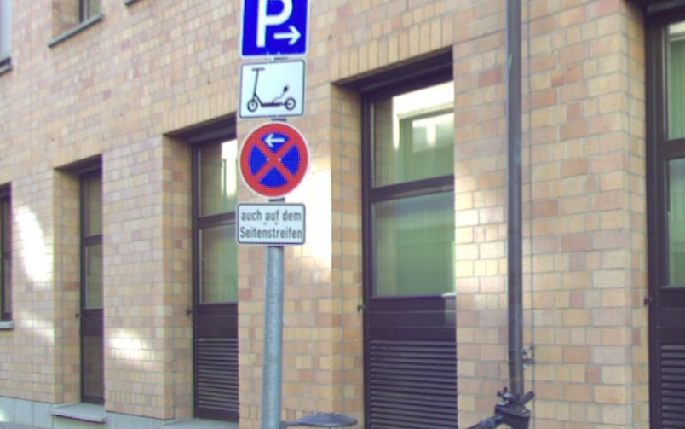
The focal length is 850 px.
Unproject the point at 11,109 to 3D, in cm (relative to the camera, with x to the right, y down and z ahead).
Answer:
(-480, -145, 1358)

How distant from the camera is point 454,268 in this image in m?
7.14

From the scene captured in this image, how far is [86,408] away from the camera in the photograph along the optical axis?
38.8 feet

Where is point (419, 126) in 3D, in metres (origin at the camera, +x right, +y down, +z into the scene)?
(0.70, -0.75, 7.65)

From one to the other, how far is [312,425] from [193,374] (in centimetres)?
269

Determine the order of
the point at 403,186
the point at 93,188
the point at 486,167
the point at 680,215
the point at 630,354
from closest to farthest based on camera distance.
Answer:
the point at 630,354
the point at 680,215
the point at 486,167
the point at 403,186
the point at 93,188

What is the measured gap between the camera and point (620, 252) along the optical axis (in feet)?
17.3

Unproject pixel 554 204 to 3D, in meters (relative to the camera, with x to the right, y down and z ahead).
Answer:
(1.45, -0.07, 5.70)

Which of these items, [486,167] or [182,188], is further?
[182,188]

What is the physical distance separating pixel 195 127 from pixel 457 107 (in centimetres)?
392

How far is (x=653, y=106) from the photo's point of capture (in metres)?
5.61

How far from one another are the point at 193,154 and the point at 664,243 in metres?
6.23

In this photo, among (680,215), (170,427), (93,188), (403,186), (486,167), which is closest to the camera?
(680,215)

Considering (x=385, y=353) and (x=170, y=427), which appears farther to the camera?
(x=170, y=427)

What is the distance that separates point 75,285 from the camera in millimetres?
12355

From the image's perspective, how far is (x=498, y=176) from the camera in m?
6.13

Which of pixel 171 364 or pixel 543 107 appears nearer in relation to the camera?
pixel 543 107

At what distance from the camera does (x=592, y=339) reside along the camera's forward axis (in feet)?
17.7

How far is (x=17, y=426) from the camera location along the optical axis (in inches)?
504

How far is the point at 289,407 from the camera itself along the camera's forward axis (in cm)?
792

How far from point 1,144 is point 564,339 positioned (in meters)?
10.7

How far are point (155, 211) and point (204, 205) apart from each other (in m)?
0.55

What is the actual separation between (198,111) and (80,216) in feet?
12.5
